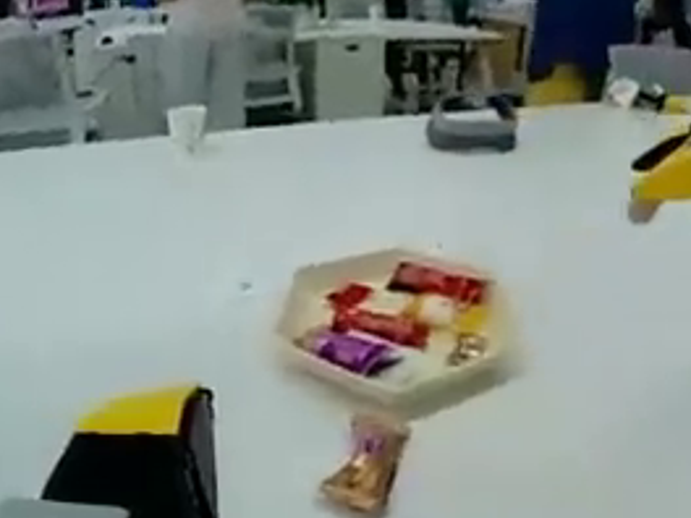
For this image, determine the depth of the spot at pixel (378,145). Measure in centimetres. around 99.2 centimetres
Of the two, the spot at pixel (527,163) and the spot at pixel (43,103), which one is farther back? the spot at pixel (43,103)
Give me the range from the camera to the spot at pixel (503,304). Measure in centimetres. around 48.7 centimetres
